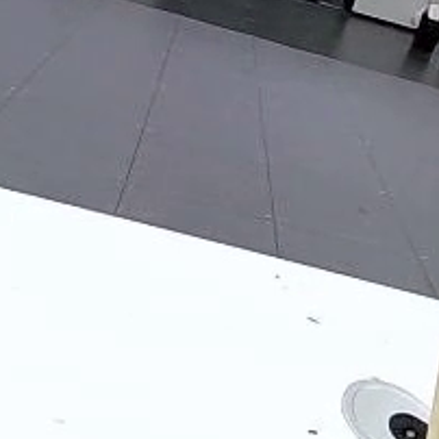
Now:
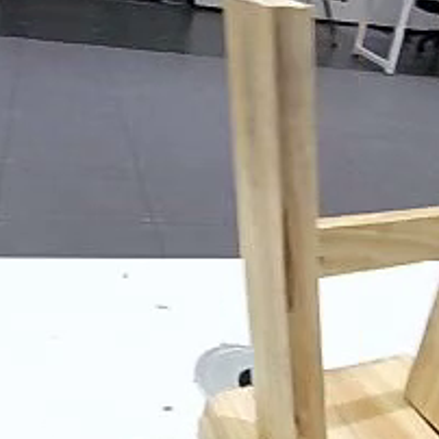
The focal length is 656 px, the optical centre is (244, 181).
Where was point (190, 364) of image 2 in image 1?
[338, 391]
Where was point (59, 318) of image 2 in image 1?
[205, 314]
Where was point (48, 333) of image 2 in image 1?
[193, 328]
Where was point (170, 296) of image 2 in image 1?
[318, 317]
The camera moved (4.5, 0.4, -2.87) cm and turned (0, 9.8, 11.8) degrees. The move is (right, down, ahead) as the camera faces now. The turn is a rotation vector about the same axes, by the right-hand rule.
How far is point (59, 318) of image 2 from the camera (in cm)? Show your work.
Same point in image 1: (205, 314)
Lens distortion: small
Corrected for the turn = (205, 314) rotated by (0, -9.8, -11.8) degrees = (120, 334)
Disparity in x = 120 - 59 = 61 px
Pixels from centre = 120 - 244 = -124 px
Depth = (focal length * move right - pixels from centre * move ahead) / disparity = (656 * 4.5 - (-124) * (-2.87)) / 61 = (2952 - 355.88) / 61 = 2596.12 / 61 = 42.6 cm
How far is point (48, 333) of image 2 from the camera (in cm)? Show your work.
Same point in image 1: (193, 328)
Lens distortion: small
Corrected for the turn = (193, 328) rotated by (0, -9.8, -11.8) degrees = (111, 351)
Disparity in x = 111 - 48 = 63 px
Pixels from centre = 111 - 244 = -133 px
Depth = (focal length * move right - pixels from centre * move ahead) / disparity = (656 * 4.5 - (-133) * (-2.87)) / 63 = (2952 - 381.71) / 63 = 2570.29 / 63 = 40.8 cm
